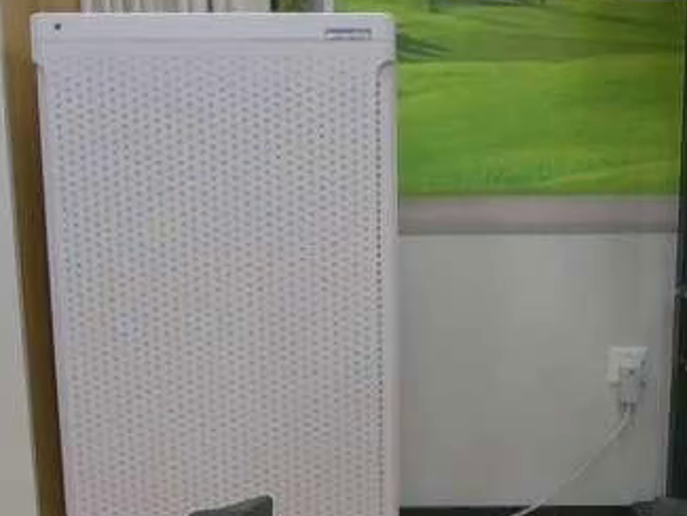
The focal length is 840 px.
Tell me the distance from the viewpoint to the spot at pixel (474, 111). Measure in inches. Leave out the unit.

69.8

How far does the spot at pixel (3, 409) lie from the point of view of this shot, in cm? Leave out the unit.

138.0

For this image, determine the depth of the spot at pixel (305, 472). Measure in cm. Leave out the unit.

133.8

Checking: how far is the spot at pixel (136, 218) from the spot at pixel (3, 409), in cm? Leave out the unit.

38.8

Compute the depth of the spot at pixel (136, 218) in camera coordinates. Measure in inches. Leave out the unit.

51.8

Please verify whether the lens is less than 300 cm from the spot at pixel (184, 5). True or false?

True.

